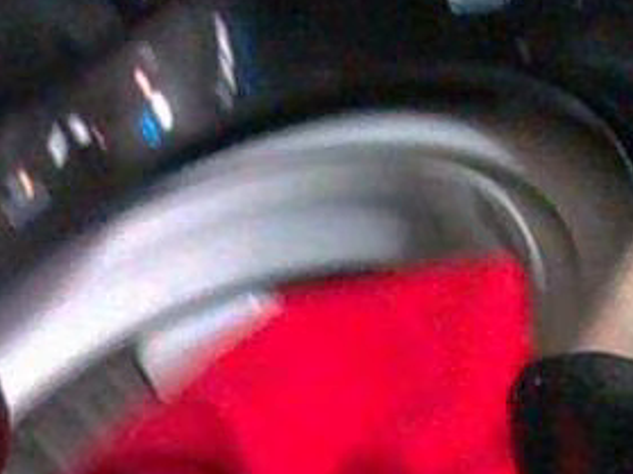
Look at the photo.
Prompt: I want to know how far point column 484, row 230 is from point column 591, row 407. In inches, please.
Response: 18

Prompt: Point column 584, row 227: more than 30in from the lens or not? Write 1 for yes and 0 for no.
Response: 0

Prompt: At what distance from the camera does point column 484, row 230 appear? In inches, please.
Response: 21

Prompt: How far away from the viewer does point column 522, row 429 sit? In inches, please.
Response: 4

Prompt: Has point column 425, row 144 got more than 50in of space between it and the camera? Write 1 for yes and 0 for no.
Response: 0

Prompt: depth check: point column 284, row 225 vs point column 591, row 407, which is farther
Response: point column 284, row 225

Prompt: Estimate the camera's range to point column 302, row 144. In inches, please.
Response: 23

